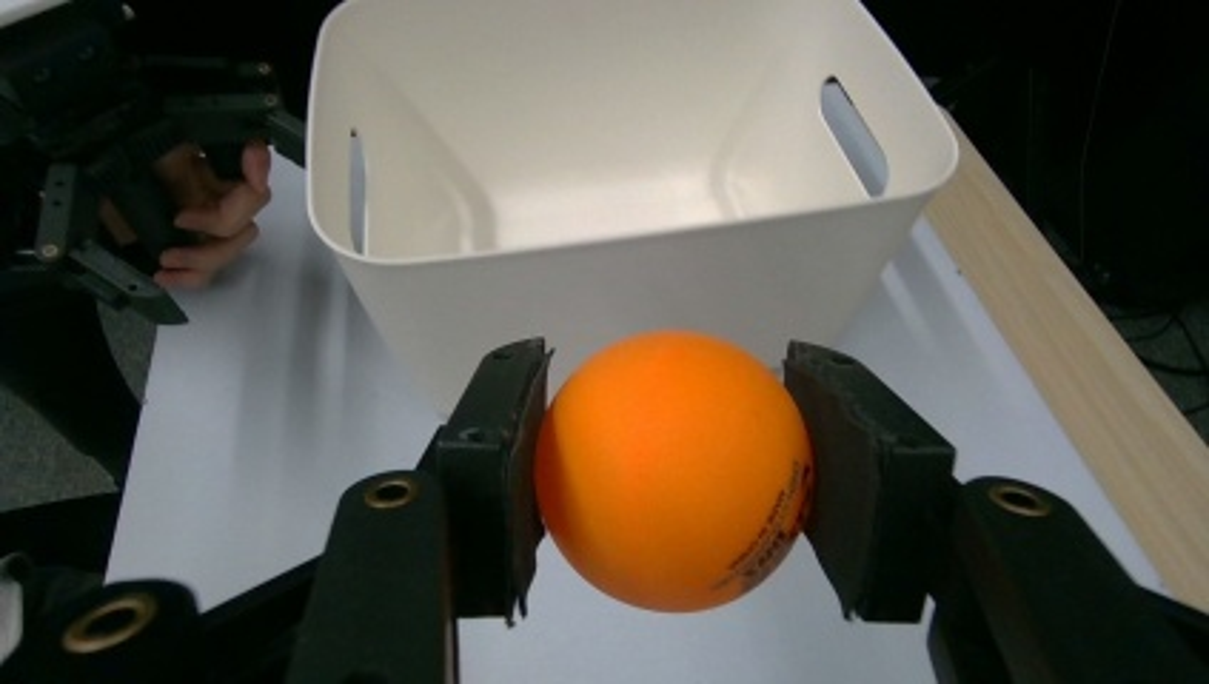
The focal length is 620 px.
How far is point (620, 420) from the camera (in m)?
0.08
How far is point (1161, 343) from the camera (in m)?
1.19
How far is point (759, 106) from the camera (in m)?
0.40
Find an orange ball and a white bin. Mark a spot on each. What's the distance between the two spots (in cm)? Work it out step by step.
Orange ball: at (665, 485), depth ≈ 7.6 cm
White bin: at (628, 215), depth ≈ 43.0 cm
Gap in the image plane ≈ 10.6 cm
Depth gap = 43.0 − 7.6 = 35.4 cm
Distance = √(gap in the image plane² + depth gap²) = √(10.6² + 35.4²) = 37.0 cm
